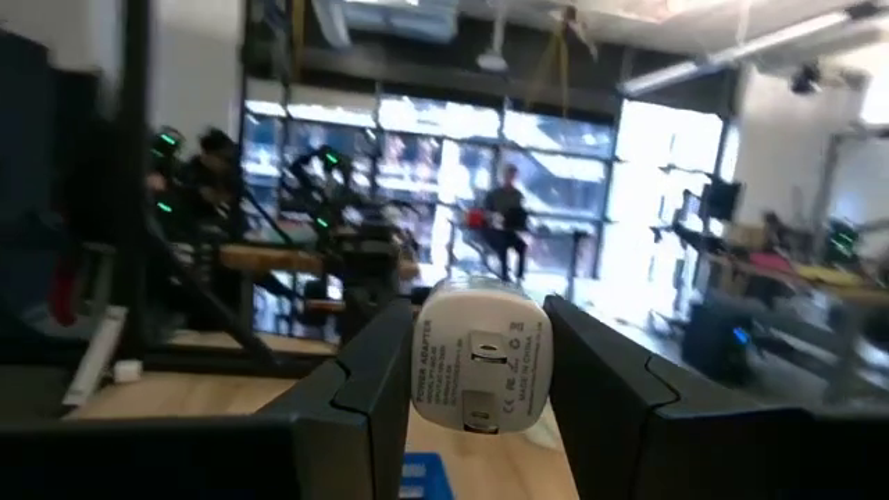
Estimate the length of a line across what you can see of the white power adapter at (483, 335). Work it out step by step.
True span ≈ 3.3 cm
Edges: (477, 431), (487, 277)
Span in the image = √((487 − 477)² + (431 − 277)²) = 154 px
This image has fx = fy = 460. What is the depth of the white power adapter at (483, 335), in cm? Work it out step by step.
Depth = focal length × true span / span in the image = 460 × 3.3 / 154 = 9.9 cm
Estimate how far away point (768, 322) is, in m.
2.937
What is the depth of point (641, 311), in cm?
414.9
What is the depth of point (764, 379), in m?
3.008
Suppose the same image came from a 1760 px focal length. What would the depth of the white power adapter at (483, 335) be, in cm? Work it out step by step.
Depth = focal length × true span / span in the image = 1760 × 3.3 / 154 = 37.7 cm
